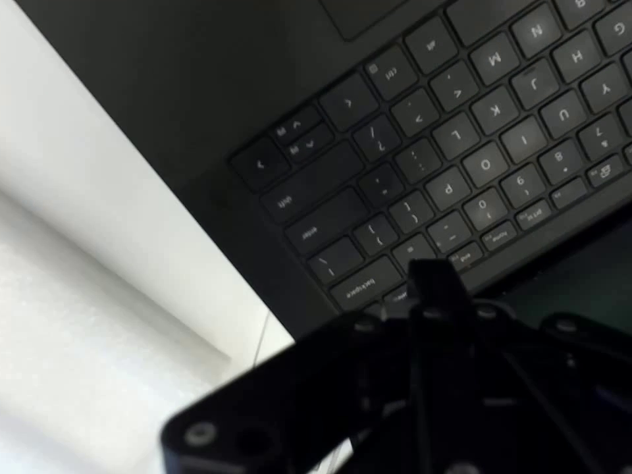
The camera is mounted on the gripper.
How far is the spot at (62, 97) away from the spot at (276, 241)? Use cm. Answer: 10.1 centimetres
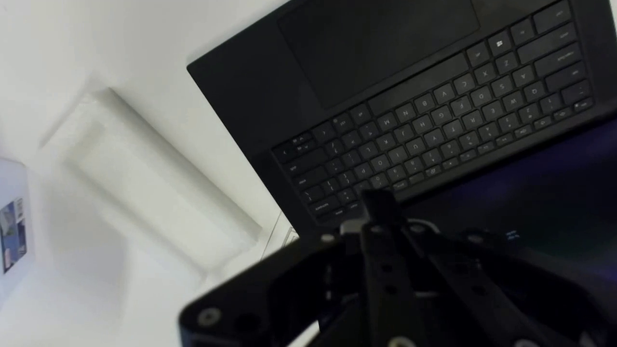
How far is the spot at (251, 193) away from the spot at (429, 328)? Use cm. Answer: 30.9 centimetres
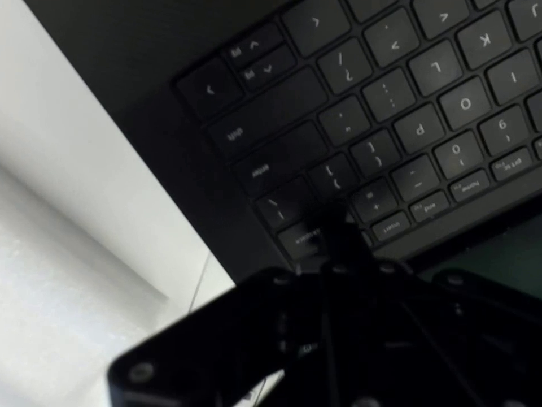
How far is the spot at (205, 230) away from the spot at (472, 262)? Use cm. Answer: 12.0 centimetres
